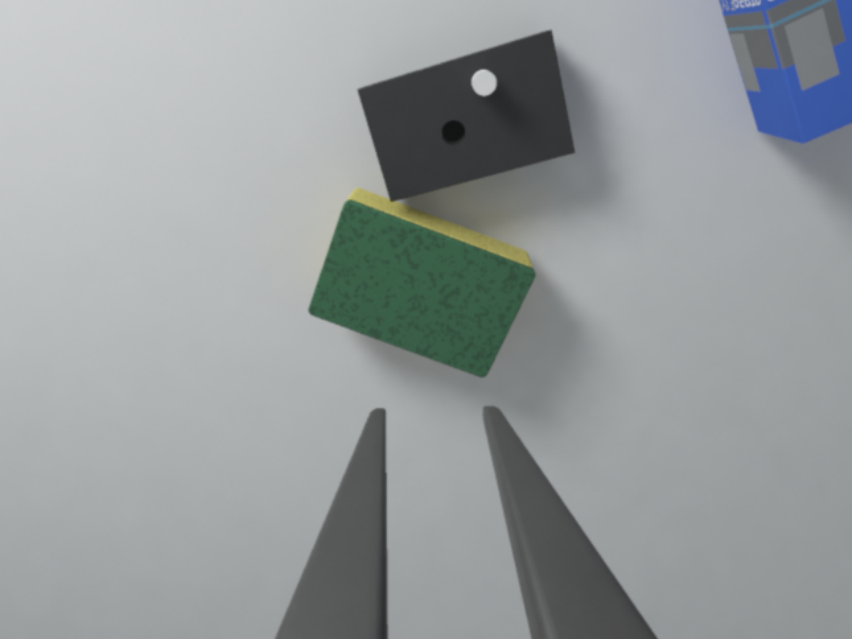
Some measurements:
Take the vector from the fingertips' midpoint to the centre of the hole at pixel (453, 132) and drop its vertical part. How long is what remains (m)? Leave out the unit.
0.037

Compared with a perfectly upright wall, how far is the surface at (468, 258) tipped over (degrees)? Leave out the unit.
90

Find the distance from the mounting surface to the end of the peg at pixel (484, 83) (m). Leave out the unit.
0.015

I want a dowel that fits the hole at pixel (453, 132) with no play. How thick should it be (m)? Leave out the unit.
0.013

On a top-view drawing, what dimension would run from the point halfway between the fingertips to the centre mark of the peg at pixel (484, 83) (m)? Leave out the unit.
0.065

